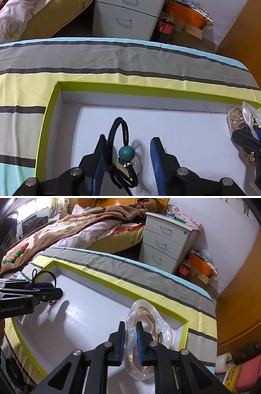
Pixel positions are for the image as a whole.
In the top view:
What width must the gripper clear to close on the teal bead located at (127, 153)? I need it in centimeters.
around 1.3 centimeters
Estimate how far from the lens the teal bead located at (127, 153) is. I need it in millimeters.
around 116 millimeters
